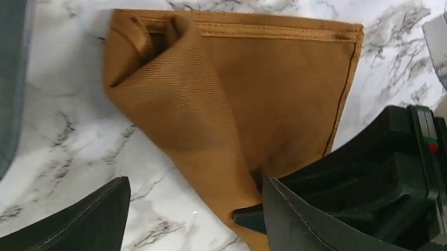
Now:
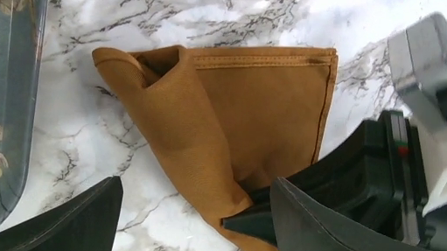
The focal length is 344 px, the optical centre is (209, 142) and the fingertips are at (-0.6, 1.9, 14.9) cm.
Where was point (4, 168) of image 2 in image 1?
out of view
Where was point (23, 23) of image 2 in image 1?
out of view
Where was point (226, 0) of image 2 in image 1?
out of view
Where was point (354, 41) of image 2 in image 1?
[375, 3]
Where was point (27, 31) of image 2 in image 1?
out of view
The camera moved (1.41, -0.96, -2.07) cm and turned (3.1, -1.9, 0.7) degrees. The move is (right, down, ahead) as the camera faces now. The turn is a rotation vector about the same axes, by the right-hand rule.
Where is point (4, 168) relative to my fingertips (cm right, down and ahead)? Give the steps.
In image 1: out of view, so can't triangulate
Depth: about 17.0 cm
Right of the camera: about -10.3 cm
Down from the camera: about 1.3 cm
From the fingertips = (right, down, depth) - fingertips = (-10.3, 1.3, 17.0) - (-0.6, 1.9, 14.9) = (-9.7, -0.6, 2.1) cm
Is that point where the fingertips would close? no
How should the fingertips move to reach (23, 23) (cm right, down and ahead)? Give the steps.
In image 1: out of view, so can't triangulate
Depth: about 14.9 cm
Right of the camera: about -8.2 cm
Down from the camera: about -5.2 cm
From the fingertips = (right, down, depth) - fingertips = (-8.2, -5.2, 14.9) - (-0.6, 1.9, 14.9) = (-7.6, -7.1, 0.0) cm
Is that point where the fingertips would close? no
